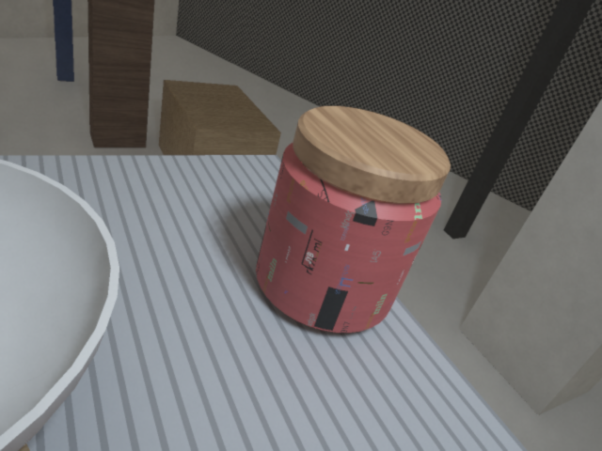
Question: how far is it the jar at (348, 217) to the spot at (198, 302)
Answer: 9.3 cm

Question: Which one's further back, the jar at (348, 217) or the spot at (35, 420)?
Answer: The jar at (348, 217)

Question: How much distance separates the camera from the spot at (290, 253)?
Answer: 21.7 cm

Question: Estimate the distance from the camera to the spot at (543, 132).
Answer: 211.7 cm

Question: Report the depth value at the spot at (44, 328).
Answer: 18.2 cm

Question: Give the depth of the spot at (315, 186) relative to the camera.
Answer: 19.7 cm

Question: Compare the depth of the spot at (198, 302) and the spot at (29, 319). Which is farther?
Answer: The spot at (198, 302)

